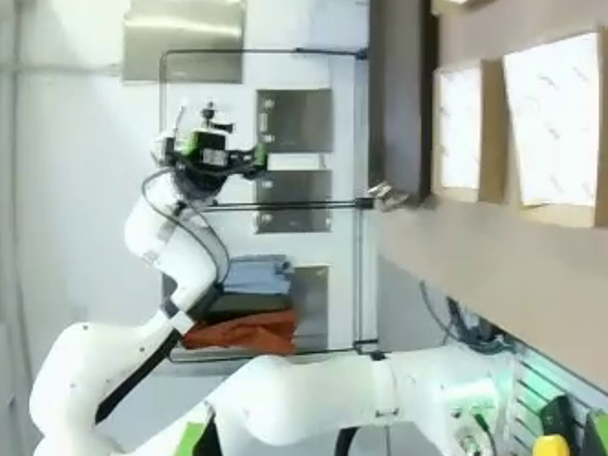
| the point at (x=162, y=39) distance from lens | 4.20 metres. |
| deeper of the point at (x=72, y=449) and the point at (x=0, y=416) | The point at (x=0, y=416). |
| the point at (x=359, y=347) depth from viewpoint | 4.56 metres. |
